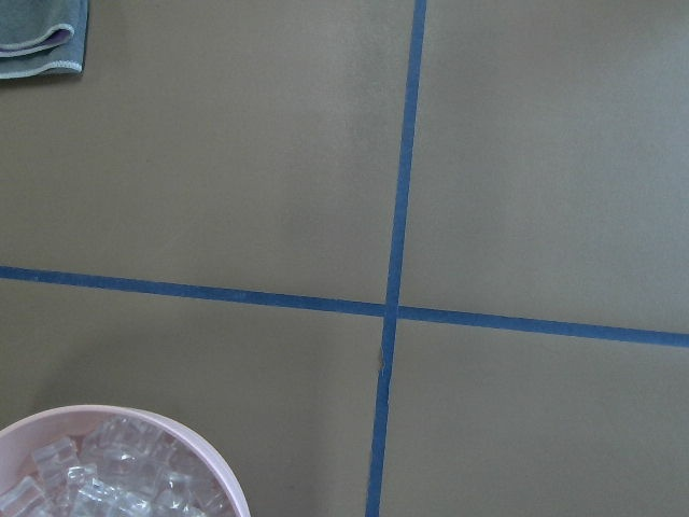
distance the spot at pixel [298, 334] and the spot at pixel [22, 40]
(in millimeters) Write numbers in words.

three hundred forty-four millimetres

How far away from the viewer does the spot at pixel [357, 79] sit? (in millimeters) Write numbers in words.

four hundred nineteen millimetres

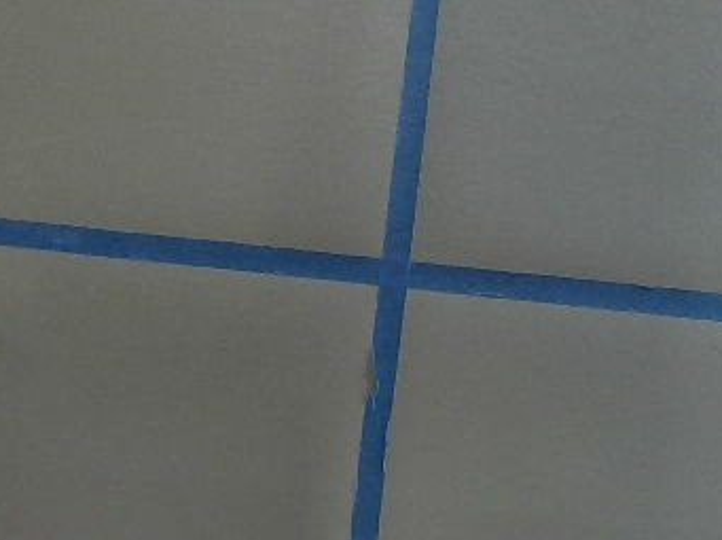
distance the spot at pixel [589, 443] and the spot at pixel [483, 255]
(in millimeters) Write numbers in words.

seventy-seven millimetres

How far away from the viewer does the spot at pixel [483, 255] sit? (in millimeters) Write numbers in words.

three hundred fifty-four millimetres

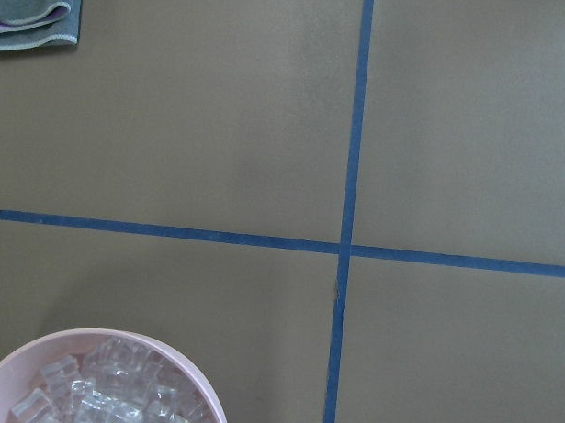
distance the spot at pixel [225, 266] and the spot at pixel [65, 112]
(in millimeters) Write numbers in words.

two hundred twenty-one millimetres

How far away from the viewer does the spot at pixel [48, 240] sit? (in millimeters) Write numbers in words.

four hundred five millimetres

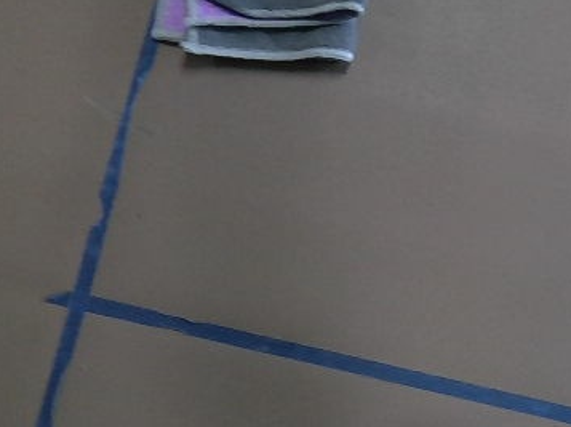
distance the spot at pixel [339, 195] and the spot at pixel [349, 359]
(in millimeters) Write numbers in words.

ninety-eight millimetres

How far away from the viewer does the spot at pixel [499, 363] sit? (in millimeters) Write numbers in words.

four hundred twenty-nine millimetres

